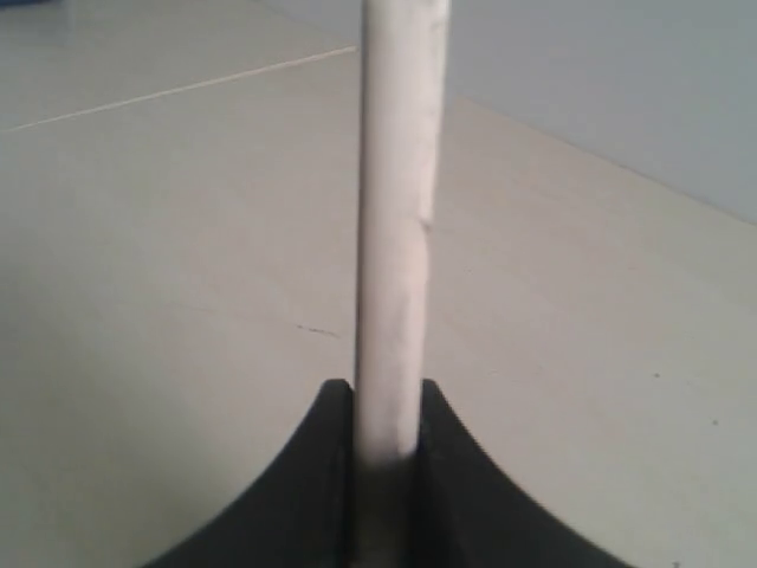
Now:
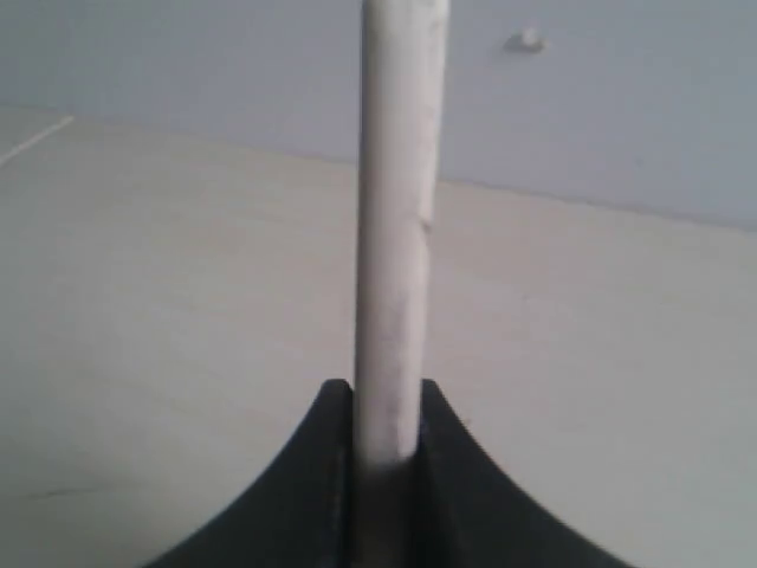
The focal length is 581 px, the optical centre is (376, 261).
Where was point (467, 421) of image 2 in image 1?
[711, 425]
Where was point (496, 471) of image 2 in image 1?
on the gripper
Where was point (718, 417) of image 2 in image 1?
out of view
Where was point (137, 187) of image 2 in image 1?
hidden
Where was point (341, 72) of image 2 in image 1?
[649, 73]
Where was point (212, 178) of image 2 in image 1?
[473, 134]
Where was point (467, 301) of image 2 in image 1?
[721, 323]
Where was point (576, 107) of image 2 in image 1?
out of view
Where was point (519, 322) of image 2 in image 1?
out of view
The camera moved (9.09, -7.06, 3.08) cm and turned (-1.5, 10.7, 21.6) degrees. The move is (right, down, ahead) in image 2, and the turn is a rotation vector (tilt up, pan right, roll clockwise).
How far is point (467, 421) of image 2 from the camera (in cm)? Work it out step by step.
Match in image 1: (711, 425)
Lens distortion: small
With the camera's turn undone = (711, 425) rotated by (1.5, -10.7, -21.6) degrees = (610, 292)
Disparity in x = 610 − 467 = 143 px
Pixels from centre = 610 − 376 = 234 px
Depth = (focal length × move right − pixels from centre × move ahead) ÷ disparity = (581 × 9.09 − 234 × 3.08) ÷ 143 = (5281.29 − 720.72) ÷ 143 = 4560.57 ÷ 143 = 31.9 cm
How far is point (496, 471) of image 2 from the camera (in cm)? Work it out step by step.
Match in image 1: it moves with the camera, so can't triangulate
Estimated depth ≈ 8.5 cm
